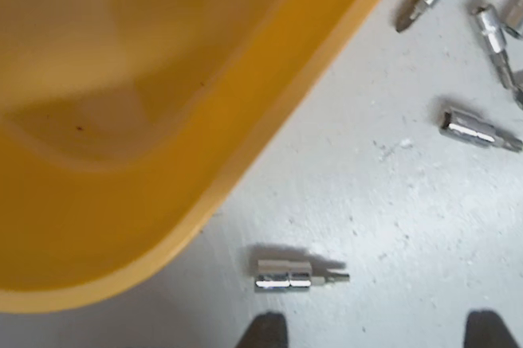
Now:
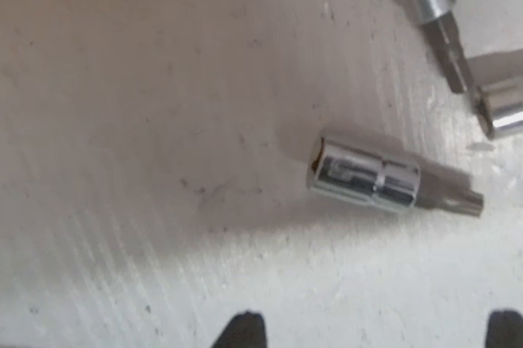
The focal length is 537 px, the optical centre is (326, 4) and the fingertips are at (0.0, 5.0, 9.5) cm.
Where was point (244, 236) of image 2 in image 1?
[402, 173]
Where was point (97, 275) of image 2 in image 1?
[326, 199]
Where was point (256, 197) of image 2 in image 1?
[410, 150]
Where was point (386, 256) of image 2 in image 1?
[473, 180]
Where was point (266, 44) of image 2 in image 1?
[418, 69]
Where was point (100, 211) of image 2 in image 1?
[332, 160]
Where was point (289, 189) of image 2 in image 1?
[428, 141]
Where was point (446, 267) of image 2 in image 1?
[504, 186]
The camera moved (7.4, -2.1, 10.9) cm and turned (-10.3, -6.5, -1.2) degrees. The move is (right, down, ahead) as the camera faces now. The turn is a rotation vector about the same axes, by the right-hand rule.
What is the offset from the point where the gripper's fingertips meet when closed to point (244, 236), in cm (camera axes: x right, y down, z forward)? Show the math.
Same point in image 1: (402, 173)
Lens distortion: small
Corrected for the turn = (402, 173) rotated by (10.3, 6.5, 1.2) degrees = (459, 76)
Shift in x = 459 - 244 = 215 px
Pixels from centre = 459 - 326 = 133 px
Depth = (focal length · move right - pixels from centre · move ahead) / shift = (537 · 7.4 - 133 · 10.9) / 215 = (3973.8 - 1449.7) / 215 = 2524.1 / 215 = 11.7 cm
Right of the camera ≈ -1.8 cm
Down from the camera ≈ 4.7 cm
From the fingertips = (right, down, depth) - fingertips = (-1.8, 4.7, 11.7) - (0.0, 5.0, 9.5) = (-1.8, -0.3, 2.2) cm
Between the fingers? no
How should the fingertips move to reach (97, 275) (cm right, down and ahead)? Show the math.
Same point in image 1: (326, 199)
Lens distortion: small
Corrected for the turn = (326, 199) rotated by (10.3, 6.5, 1.2) degrees = (383, 97)
Shift in x = 383 - 97 = 286 px
Pixels from centre = 383 - 326 = 57 px
Depth = (focal length · move right - pixels from centre · move ahead) / shift = (537 · 7.4 - 57 · 10.9) / 286 = (3973.8 - 621.3) / 286 = 3352.5 / 286 = 11.7 cm
Right of the camera ≈ -5.0 cm
Down from the camera ≈ 5.6 cm
From the fingertips = (right, down, depth) - fingertips = (-5.0, 5.6, 11.7) - (0.0, 5.0, 9.5) = (-5.0, 0.6, 2.2) cm
Between the fingers? no
